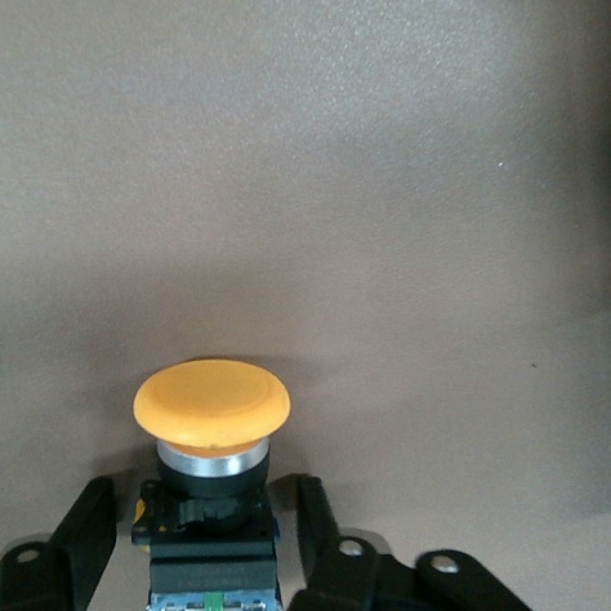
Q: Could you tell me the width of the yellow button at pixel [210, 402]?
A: Approx. 37 mm.
